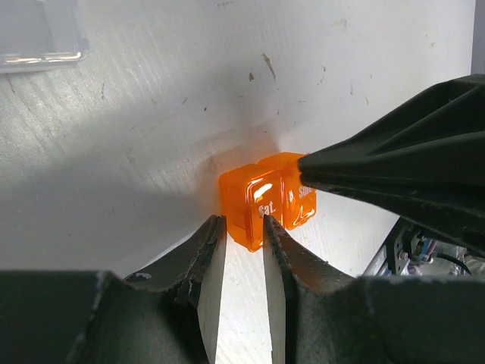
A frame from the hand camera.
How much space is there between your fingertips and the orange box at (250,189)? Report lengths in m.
0.019 metres.
